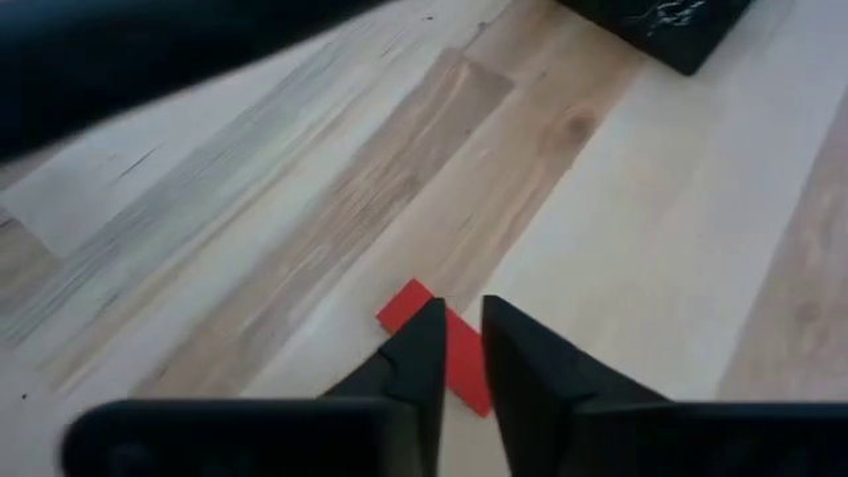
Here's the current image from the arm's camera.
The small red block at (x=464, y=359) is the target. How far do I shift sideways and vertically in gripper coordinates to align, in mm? Right: 3 millimeters and down: 36 millimeters.
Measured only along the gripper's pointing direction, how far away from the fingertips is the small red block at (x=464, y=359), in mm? 33 millimeters.
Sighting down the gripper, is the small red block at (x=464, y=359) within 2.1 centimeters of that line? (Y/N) N.
